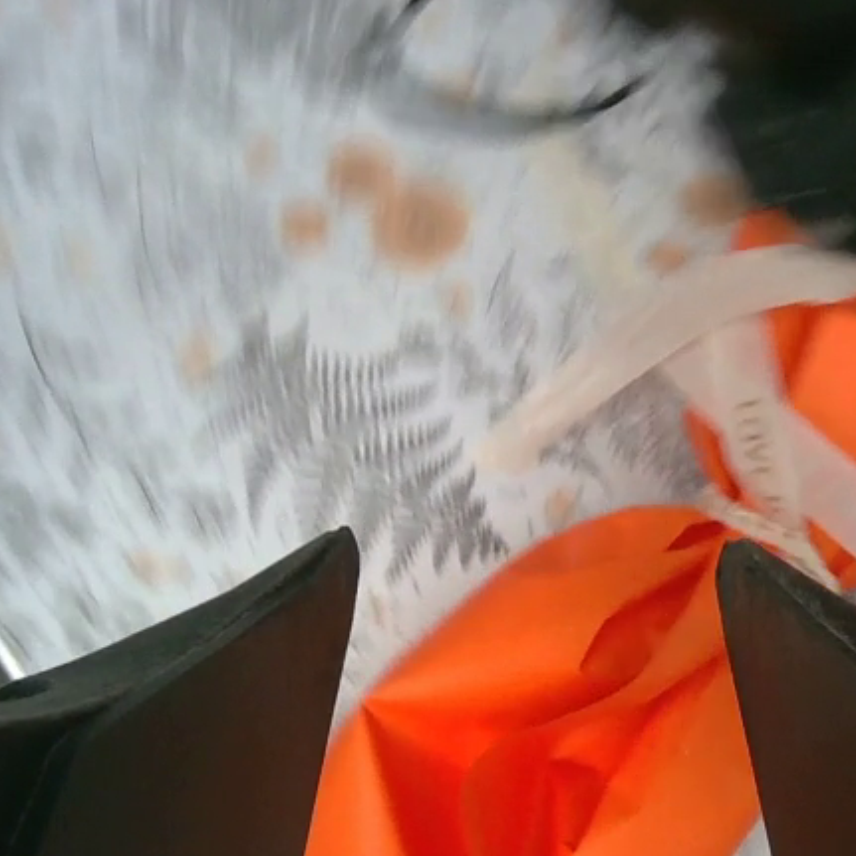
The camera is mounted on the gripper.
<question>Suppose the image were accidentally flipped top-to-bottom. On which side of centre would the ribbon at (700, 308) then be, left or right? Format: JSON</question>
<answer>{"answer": "right"}</answer>
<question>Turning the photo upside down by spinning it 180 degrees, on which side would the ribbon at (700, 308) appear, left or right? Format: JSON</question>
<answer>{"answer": "left"}</answer>
